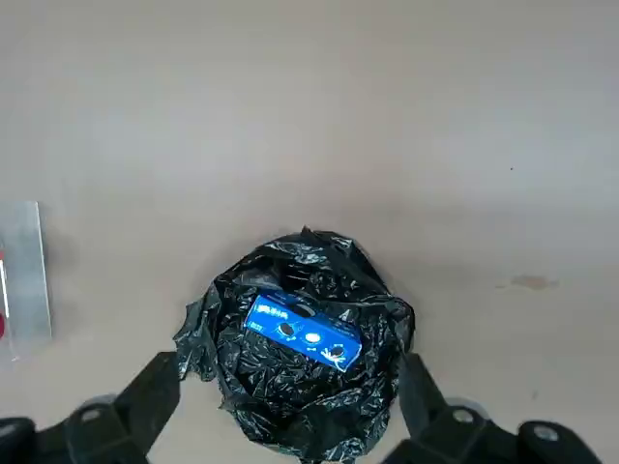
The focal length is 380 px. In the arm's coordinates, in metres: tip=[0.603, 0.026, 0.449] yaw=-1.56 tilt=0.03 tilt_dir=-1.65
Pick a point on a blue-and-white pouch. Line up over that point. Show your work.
Blue-and-white pouch: pixel (304, 331)
Where the gripper would land: (301, 237)
Error right in the picture ≈ 0.002 m
Error up in the picture ≈ -0.142 m
Picture right, in the arm's axes = (cos(yaw), sin(yaw)) = (cos(-1.56), sin(-1.56)) = (0.011, -1.000)
Picture up, in the arm's axes = (-sin(yaw), cos(yaw)) = (1.000, 0.011)
Move = error right * picture right + error up * picture up = 0.002 * (0.011, -1.000) + (-0.142) * (1.000, 0.011) = (-0.142, -0.004) m
Target = tip + move = (0.603, 0.026) + (-0.142, -0.004) = (0.461, 0.022) m
Length of the move = sqrt((-0.142)^2 + (-0.004)^2) = 0.142 m
Lined up before moving (within 0.02 m)? 0.142 >= 0.02, so no
